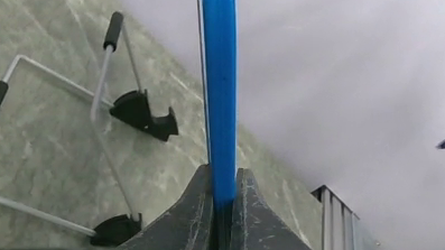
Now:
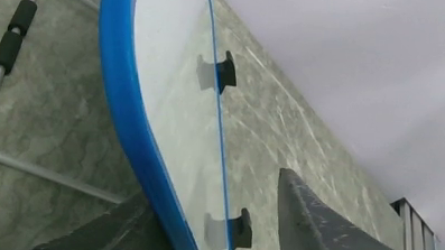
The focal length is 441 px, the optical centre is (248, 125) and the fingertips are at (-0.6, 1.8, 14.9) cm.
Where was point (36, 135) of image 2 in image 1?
out of view
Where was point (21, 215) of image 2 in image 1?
out of view
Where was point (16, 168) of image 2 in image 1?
out of view
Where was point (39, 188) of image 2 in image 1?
[0, 216]
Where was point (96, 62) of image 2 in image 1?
[35, 109]
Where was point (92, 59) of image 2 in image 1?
[31, 108]
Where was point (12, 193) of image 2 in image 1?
out of view
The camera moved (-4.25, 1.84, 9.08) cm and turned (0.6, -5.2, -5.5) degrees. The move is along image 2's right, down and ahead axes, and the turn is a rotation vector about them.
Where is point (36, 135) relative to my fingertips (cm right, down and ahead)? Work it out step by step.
Same point in image 1: out of view, so can't triangulate
Estimated depth ≈ 23.6 cm
Right of the camera ≈ -11.5 cm
Down from the camera ≈ 0.5 cm
From the fingertips = (right, down, depth) - fingertips = (-11.5, 0.5, 23.6) - (-0.6, 1.8, 14.9) = (-10.9, -1.3, 8.7) cm
Between the fingers? no
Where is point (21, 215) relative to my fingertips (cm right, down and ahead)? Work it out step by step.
Same point in image 1: out of view, so can't triangulate
Estimated depth ≈ 20.7 cm
Right of the camera ≈ -10.8 cm
Down from the camera ≈ 4.3 cm
From the fingertips = (right, down, depth) - fingertips = (-10.8, 4.3, 20.7) - (-0.6, 1.8, 14.9) = (-10.2, 2.5, 5.8) cm
Between the fingers? no
